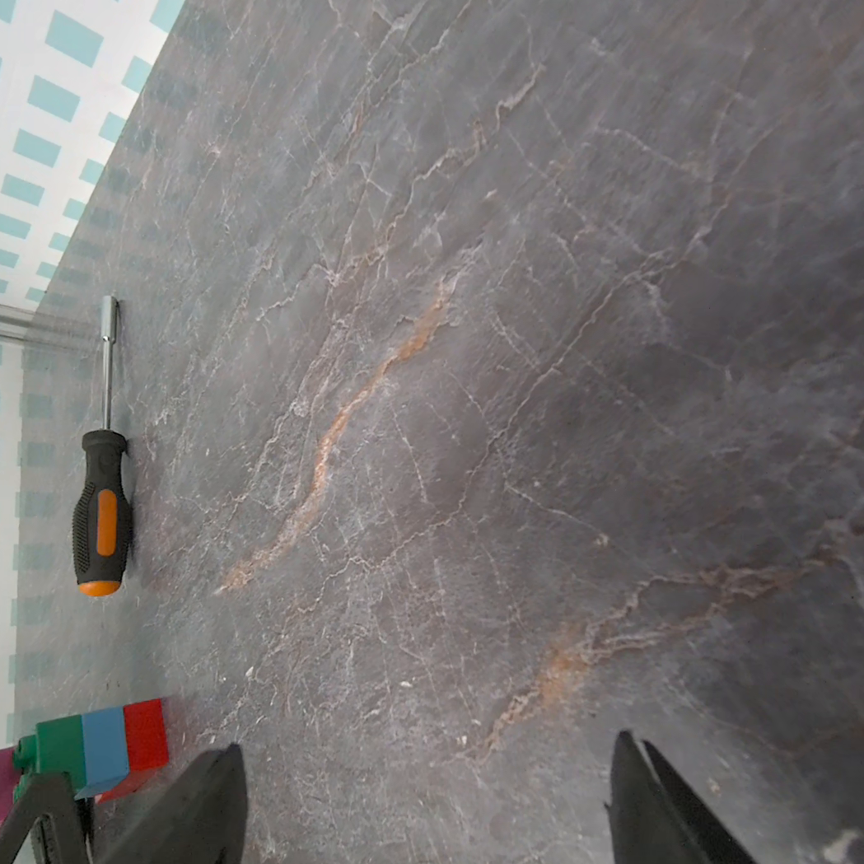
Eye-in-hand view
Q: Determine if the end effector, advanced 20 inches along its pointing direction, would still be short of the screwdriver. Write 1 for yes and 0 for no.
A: 0
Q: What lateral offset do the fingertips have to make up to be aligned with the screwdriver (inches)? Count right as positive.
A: -7.7
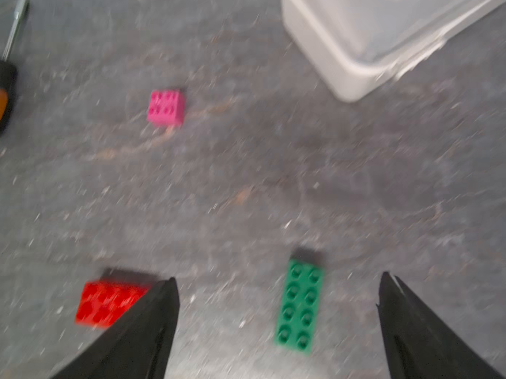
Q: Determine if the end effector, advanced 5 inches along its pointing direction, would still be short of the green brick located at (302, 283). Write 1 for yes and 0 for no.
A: 0
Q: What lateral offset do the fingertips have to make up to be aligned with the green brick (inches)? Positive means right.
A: +0.9
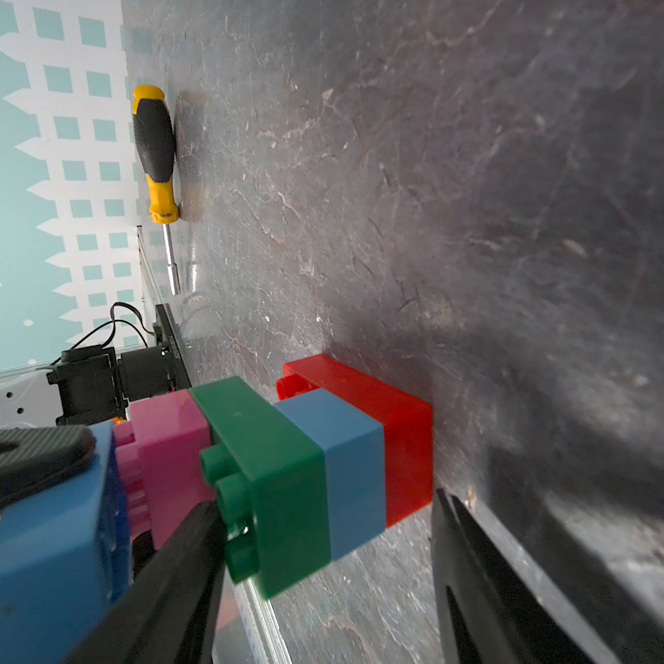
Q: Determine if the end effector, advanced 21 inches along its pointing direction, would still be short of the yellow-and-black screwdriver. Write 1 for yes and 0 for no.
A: 0
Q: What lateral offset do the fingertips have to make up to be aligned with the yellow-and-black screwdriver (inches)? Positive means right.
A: -5.7
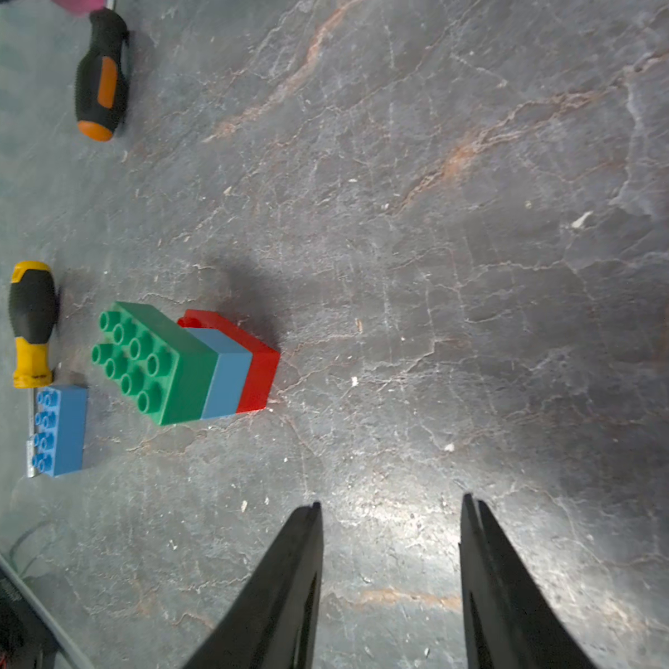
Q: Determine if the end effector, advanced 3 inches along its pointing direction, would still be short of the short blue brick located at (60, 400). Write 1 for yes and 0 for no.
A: 1
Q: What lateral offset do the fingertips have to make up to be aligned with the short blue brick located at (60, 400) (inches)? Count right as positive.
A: -10.6
